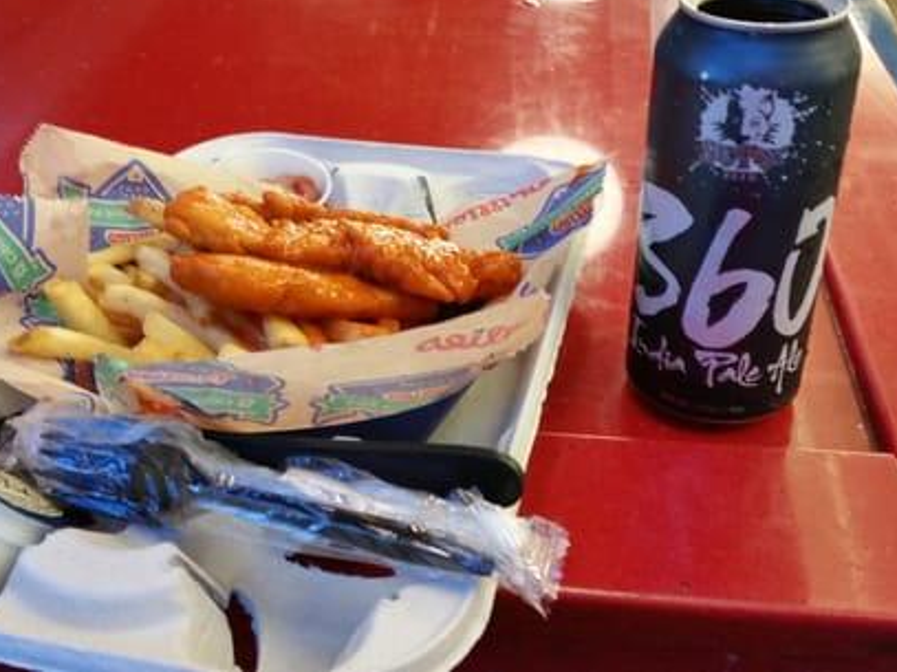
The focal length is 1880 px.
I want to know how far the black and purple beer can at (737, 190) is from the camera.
65.4 centimeters
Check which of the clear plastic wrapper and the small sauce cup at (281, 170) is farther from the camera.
the small sauce cup
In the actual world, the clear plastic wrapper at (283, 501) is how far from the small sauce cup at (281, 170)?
26.3 centimeters
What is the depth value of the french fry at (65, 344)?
69.4 centimeters
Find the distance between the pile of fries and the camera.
70.5 centimeters
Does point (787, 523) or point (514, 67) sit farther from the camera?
point (514, 67)
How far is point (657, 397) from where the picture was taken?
72.6 centimeters
